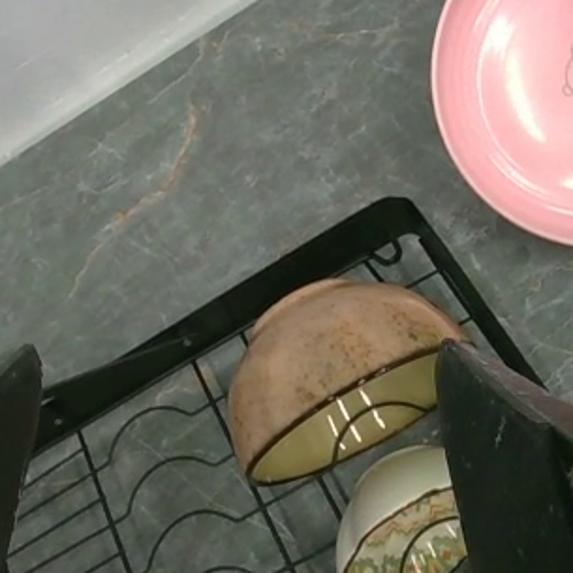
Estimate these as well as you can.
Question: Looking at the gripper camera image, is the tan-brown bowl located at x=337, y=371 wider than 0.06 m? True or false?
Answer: true

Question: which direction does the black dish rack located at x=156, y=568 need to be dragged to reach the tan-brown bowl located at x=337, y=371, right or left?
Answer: right

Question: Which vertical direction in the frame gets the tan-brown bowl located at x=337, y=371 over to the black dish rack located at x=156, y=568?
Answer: down

